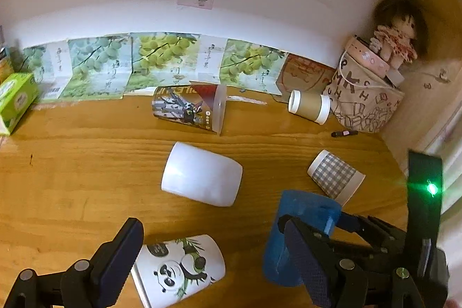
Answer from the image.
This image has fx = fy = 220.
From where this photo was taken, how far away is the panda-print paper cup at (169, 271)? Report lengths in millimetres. ~161 mm
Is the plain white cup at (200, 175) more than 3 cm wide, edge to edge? Yes
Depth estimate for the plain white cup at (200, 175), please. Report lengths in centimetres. ~24.6 cm
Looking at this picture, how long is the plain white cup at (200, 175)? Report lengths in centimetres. ~8.9 cm
